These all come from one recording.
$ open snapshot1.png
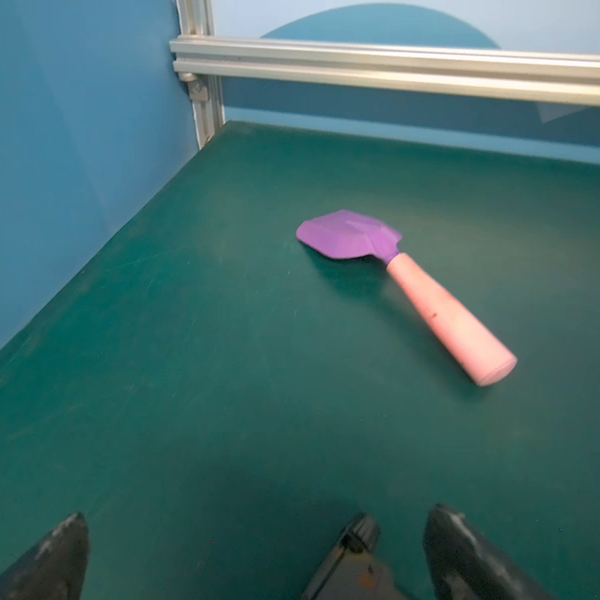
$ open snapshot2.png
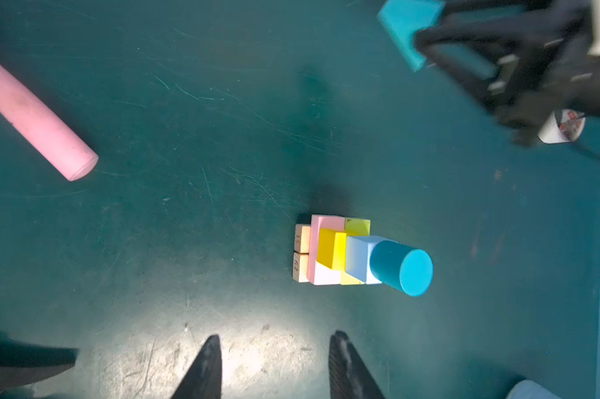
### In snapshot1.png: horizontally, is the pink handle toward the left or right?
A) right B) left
A) right

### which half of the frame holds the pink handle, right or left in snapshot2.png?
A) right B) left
B) left

